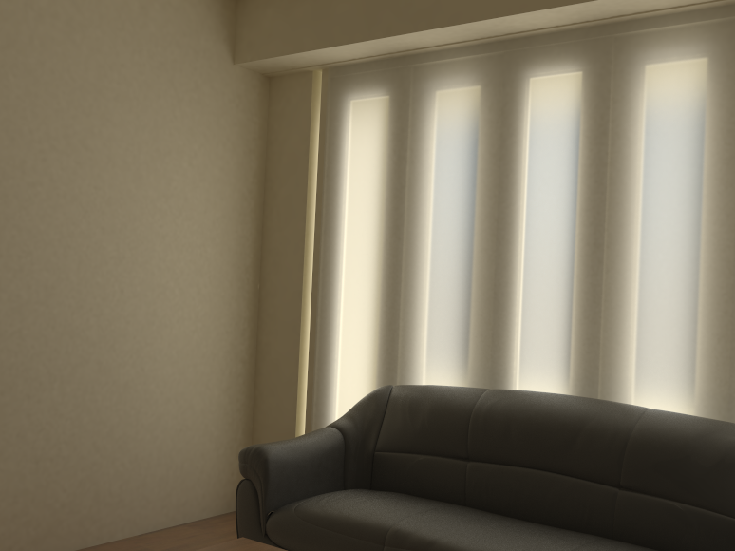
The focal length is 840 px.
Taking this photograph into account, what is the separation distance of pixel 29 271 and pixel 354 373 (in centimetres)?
173

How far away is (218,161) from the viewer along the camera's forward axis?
4.80m

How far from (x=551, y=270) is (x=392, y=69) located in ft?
4.70

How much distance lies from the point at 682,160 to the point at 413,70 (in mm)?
1517

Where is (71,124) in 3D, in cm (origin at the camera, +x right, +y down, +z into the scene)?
(-142, -72, 405)

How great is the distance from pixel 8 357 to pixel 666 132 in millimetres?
3083

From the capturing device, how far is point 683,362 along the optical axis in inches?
139

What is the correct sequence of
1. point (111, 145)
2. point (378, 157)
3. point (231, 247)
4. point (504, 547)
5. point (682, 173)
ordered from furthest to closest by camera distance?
1. point (231, 247)
2. point (378, 157)
3. point (111, 145)
4. point (682, 173)
5. point (504, 547)

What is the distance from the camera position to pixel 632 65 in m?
3.71

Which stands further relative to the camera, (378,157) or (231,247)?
(231,247)

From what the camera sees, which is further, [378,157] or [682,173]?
[378,157]

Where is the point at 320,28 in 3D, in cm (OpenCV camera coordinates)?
(-25, -131, 447)

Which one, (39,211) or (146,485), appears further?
(146,485)

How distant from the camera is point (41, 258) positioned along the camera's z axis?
3.95 m

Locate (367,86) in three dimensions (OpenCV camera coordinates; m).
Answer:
(0.00, -1.03, 4.62)

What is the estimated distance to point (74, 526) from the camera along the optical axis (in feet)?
13.5

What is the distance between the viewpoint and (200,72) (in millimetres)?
4677

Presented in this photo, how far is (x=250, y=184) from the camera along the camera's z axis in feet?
16.4

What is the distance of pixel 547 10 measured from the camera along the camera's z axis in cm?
369

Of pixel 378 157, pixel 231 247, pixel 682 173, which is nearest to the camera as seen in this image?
pixel 682 173

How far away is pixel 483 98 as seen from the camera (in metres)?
4.17

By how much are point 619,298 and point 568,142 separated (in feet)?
2.51

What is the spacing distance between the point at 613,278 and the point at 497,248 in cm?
61
